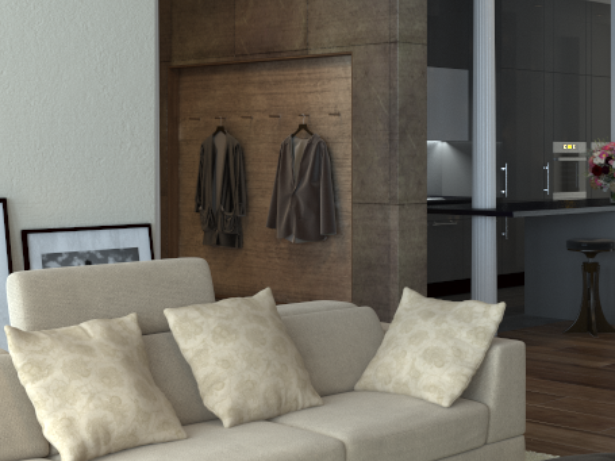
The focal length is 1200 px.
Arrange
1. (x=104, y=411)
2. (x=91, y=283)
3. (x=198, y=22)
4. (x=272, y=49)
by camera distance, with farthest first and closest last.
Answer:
1. (x=198, y=22)
2. (x=272, y=49)
3. (x=91, y=283)
4. (x=104, y=411)

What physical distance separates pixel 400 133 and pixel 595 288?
2.35 meters

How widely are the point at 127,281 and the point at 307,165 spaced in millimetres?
3747

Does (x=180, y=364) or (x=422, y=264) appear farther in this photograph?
(x=422, y=264)

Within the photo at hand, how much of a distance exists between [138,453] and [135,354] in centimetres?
37

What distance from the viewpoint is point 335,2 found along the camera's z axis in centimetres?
775

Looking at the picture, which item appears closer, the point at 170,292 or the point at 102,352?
the point at 102,352

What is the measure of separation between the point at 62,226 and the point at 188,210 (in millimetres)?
3313

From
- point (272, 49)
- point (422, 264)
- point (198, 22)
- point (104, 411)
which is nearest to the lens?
point (104, 411)

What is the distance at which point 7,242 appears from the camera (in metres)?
5.64

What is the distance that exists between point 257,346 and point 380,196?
3.25 metres

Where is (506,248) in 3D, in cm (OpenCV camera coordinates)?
(196, 18, 1177)

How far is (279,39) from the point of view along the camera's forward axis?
818 centimetres

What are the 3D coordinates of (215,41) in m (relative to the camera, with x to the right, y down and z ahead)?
(-0.66, -1.36, 8.69)

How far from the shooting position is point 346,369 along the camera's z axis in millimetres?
4841

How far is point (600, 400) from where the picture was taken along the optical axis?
6.42 m

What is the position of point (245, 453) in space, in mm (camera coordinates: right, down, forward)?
(-192, 707, 3918)

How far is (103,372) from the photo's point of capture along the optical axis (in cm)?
397

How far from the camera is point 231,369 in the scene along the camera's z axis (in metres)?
4.31

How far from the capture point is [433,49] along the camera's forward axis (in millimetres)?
11537

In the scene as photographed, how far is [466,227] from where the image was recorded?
11352mm

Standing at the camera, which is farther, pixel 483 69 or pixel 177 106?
pixel 177 106

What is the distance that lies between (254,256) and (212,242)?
1.30 feet
